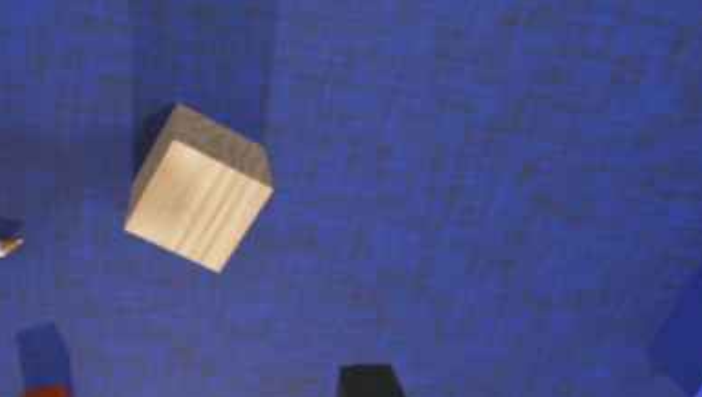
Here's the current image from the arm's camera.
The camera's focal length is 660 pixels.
am i right that the spot at x=297, y=330 is further from camera than the block located at x=198, y=189
(A) Yes (B) No
A
Which is nearer in depth, the spot at x=77, y=379 or the spot at x=313, y=68?
(A) the spot at x=313, y=68 (B) the spot at x=77, y=379
A
I need to know which is nearer the camera, the spot at x=77, y=253 or the spot at x=551, y=249.
(A) the spot at x=551, y=249 (B) the spot at x=77, y=253
B
Say how far the block located at x=198, y=189 is from the spot at x=297, y=330.
(A) 13.5 cm (B) 25.6 cm (C) 7.2 cm
A
